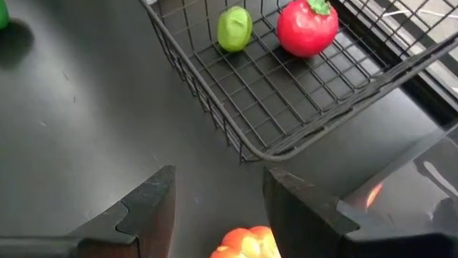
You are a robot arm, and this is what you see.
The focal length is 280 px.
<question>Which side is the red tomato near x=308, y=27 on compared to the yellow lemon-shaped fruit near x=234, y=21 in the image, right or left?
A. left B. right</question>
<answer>B. right</answer>
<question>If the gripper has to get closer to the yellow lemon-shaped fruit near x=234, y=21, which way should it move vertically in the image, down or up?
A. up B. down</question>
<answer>A. up</answer>
